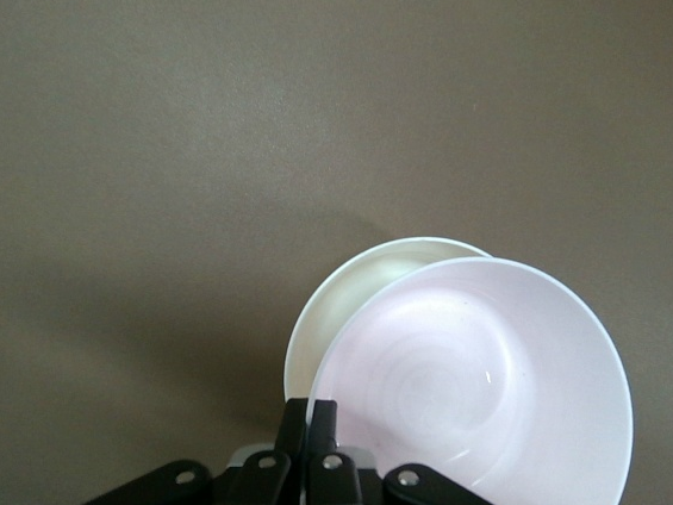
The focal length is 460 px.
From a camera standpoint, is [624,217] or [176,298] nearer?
[176,298]

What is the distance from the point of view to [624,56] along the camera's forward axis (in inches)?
9.48

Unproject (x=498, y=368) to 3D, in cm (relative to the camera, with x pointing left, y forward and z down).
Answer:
(-6.6, 18.8, 4.7)

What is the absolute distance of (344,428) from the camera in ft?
0.60

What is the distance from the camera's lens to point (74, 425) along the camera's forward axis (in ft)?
0.72

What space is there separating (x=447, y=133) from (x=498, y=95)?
3.4cm

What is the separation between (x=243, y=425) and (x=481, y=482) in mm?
114

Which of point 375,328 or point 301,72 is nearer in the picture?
point 375,328

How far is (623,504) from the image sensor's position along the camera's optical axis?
26.0 centimetres

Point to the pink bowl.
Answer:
(479,379)

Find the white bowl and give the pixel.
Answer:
(343, 315)

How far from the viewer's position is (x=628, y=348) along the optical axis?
0.837 ft

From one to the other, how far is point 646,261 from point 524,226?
0.08 m

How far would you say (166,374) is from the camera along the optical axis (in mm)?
222

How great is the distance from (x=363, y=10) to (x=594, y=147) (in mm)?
140

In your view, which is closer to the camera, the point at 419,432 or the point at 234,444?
the point at 419,432

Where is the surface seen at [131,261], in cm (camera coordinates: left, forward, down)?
(9.6, 21.7, 0.4)

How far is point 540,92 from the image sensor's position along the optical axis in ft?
0.78

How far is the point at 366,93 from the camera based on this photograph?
0.23m
